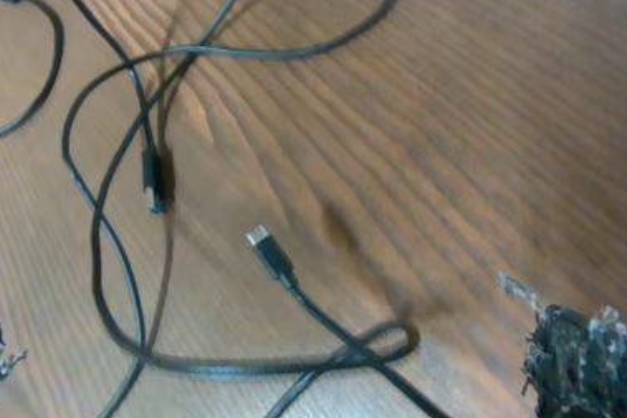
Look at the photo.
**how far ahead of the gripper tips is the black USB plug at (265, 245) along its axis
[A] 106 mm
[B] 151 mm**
[B]

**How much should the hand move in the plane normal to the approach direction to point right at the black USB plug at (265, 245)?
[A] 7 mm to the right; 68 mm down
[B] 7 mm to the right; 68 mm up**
[A]

